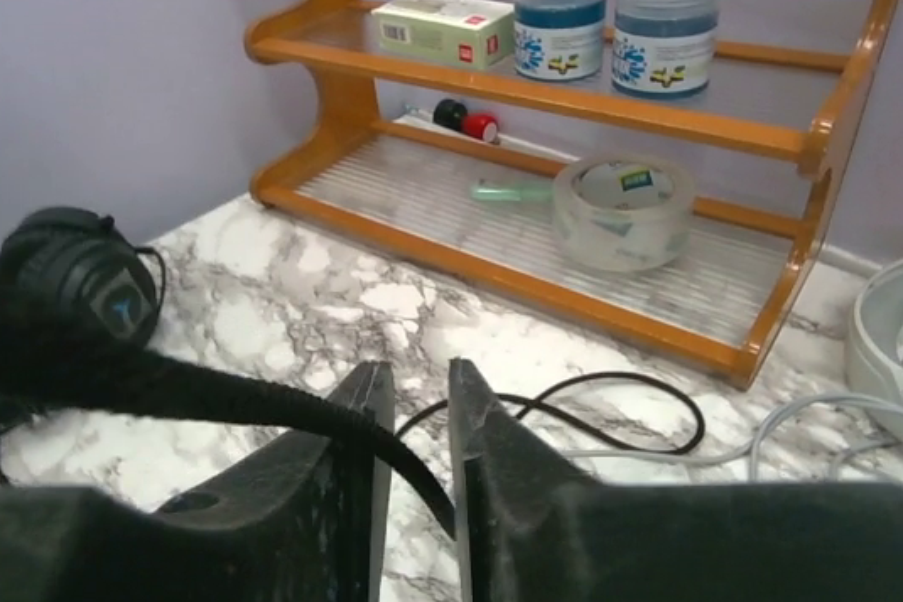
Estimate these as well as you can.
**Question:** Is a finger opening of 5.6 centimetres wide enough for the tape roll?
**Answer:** no

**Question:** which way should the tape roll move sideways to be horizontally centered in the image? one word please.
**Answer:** left

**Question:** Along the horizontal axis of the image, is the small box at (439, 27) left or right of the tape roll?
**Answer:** left

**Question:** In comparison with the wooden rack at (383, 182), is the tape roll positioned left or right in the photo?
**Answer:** right

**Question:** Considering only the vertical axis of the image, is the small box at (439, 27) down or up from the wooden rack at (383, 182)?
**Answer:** up

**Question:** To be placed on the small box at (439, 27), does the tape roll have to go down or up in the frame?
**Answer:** up

